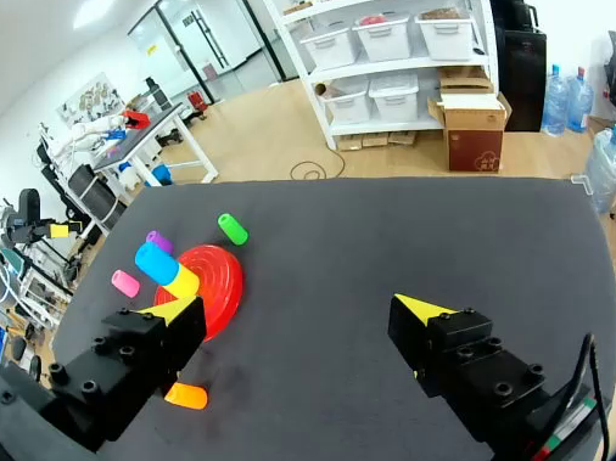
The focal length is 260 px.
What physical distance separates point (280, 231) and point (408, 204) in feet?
0.662

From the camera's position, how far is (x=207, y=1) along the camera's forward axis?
2.724 meters

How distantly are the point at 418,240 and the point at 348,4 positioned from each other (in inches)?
52.29

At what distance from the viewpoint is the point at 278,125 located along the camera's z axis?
242.5cm

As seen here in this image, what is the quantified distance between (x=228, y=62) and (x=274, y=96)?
1.605 metres

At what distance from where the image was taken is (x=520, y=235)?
9.76 inches

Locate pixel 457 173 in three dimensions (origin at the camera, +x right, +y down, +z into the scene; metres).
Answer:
(0.862, -0.315, 1.282)

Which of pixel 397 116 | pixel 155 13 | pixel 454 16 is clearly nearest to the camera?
pixel 454 16

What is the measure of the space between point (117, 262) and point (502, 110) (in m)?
1.648

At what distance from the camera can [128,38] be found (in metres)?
2.948

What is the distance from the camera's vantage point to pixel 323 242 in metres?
0.368

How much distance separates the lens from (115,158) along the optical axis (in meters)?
1.414

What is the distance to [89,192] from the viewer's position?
1.408 m

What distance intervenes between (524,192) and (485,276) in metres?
0.157

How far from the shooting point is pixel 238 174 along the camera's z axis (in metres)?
2.105

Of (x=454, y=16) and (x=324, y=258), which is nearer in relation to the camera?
(x=324, y=258)

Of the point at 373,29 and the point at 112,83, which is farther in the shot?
the point at 112,83

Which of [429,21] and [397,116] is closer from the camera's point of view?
[429,21]

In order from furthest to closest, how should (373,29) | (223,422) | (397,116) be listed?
(397,116)
(373,29)
(223,422)

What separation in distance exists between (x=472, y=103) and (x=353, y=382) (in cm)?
132.7

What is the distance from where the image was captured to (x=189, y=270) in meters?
0.360

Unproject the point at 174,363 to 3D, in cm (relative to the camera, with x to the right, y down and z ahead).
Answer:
(-4.8, 4.9, 7.6)

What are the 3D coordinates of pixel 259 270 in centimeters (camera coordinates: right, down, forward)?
(-7.2, 6.1, 37.9)
